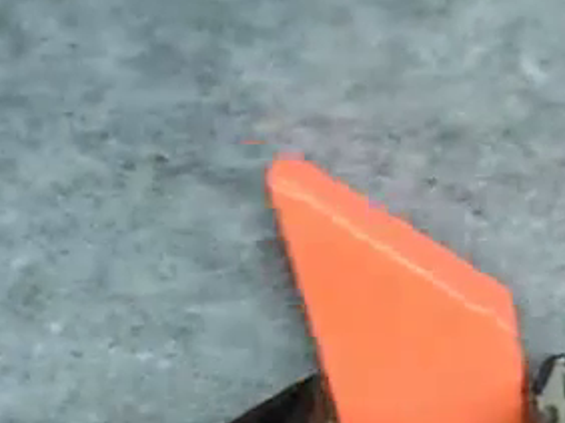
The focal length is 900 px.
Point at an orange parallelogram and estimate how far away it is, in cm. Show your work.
Position in the image: (415, 333)
Opposite edges: (331, 394), (517, 338)
Apparent span = sqrt((517 - 331)^2 + (394 - 338)^2) = 194 px
Real span ≈ 2.7 cm
Depth = focal length * real span / apparent span = 900 * 2.7 / 194 = 12.5 cm
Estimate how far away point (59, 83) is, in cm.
11.0
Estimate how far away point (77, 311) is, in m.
0.124
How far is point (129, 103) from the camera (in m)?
0.111
